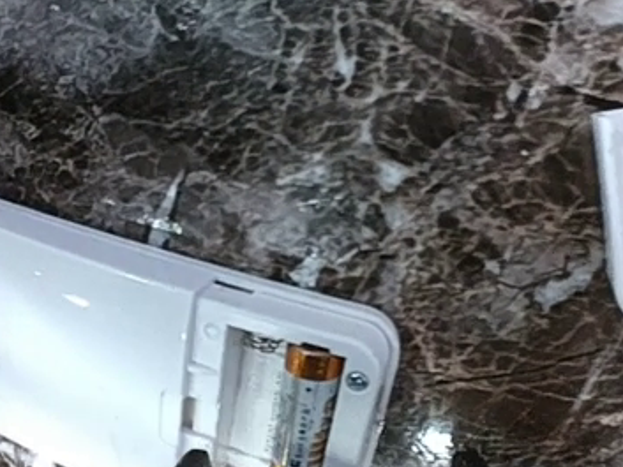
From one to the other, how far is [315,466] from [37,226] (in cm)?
7.2

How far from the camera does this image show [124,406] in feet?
0.37

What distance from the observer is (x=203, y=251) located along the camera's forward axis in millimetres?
119

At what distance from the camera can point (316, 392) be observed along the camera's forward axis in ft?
0.34

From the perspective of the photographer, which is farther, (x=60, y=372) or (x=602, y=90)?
(x=60, y=372)

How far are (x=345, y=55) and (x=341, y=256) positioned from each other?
37mm

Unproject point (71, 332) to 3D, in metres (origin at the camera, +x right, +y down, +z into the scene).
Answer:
(-0.047, 0.020, 0.112)

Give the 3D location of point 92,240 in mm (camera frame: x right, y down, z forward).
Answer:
(-43, 2, 114)

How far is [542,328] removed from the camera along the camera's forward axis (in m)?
0.10

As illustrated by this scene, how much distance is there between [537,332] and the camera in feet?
0.35

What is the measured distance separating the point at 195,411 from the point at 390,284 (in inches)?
1.75

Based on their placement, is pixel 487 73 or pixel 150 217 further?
pixel 150 217

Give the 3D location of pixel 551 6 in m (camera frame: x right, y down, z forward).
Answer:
(0.041, -0.038, 0.091)

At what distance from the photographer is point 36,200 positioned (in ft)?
0.42

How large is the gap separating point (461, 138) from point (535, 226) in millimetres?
20

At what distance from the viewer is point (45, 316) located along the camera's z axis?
113 mm

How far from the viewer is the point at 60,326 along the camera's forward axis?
0.11m

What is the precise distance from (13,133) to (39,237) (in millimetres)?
31

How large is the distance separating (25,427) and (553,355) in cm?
11.3

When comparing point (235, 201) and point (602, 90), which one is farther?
point (235, 201)

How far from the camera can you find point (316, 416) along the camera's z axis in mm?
106
